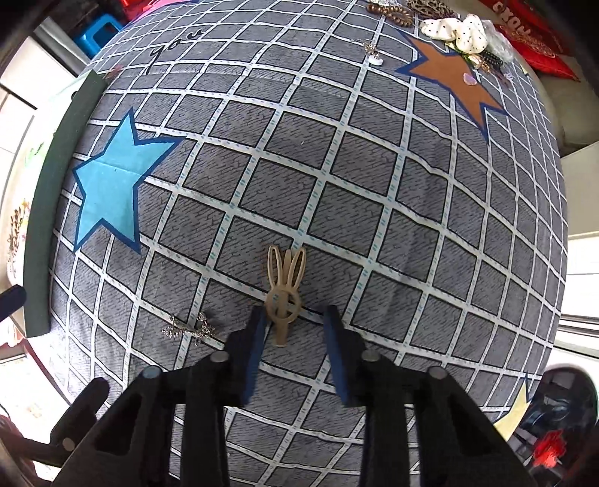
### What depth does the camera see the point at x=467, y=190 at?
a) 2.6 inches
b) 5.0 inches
b) 5.0 inches

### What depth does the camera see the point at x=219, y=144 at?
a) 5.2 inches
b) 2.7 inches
a) 5.2 inches

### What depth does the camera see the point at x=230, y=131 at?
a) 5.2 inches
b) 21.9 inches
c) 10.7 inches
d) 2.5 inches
a) 5.2 inches

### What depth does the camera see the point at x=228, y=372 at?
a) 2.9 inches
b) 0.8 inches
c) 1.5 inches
a) 2.9 inches

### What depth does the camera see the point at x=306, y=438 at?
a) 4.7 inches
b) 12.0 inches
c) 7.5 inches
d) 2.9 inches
a) 4.7 inches

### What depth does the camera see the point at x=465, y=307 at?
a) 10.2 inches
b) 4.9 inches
b) 4.9 inches

